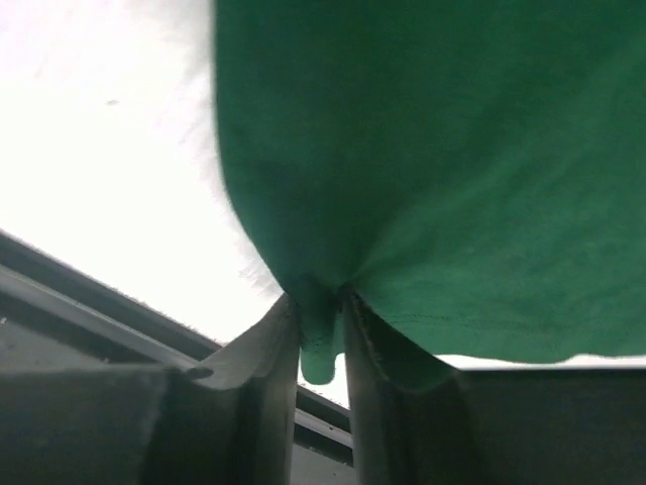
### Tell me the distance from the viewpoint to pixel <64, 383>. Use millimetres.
33 mm

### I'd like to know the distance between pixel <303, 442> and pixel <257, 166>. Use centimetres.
16.6 cm

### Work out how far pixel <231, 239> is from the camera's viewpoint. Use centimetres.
13.4 cm

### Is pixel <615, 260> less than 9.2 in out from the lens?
Yes

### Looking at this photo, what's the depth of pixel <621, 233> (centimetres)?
13.8 cm

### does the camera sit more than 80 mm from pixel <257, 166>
Yes

